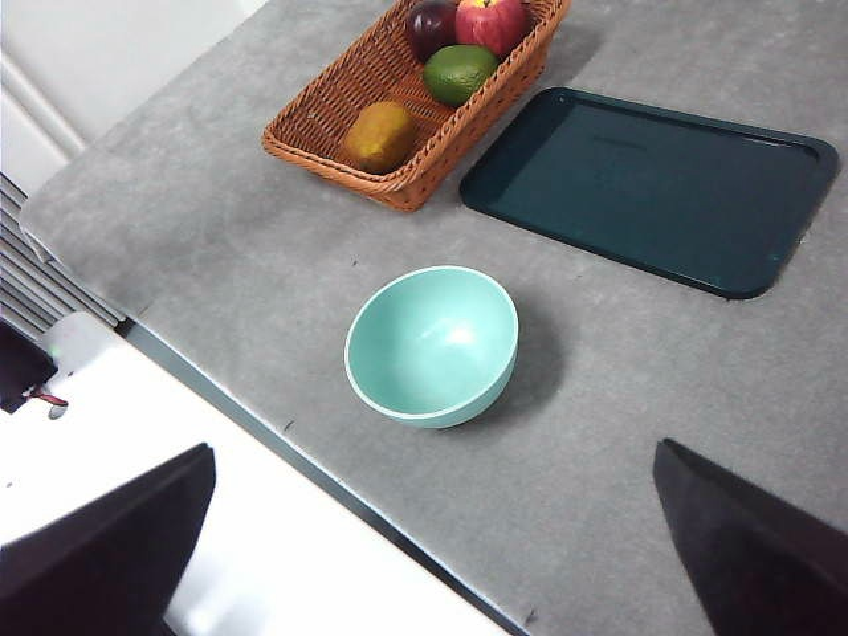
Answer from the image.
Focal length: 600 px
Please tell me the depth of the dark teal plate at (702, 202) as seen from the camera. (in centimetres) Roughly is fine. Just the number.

46

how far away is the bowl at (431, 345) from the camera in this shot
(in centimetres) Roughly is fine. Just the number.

45

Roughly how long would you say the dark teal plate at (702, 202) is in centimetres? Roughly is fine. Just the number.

27

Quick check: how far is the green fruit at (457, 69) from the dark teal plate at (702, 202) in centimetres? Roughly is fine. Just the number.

25

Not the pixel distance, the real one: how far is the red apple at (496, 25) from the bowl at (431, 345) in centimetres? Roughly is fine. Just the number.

32

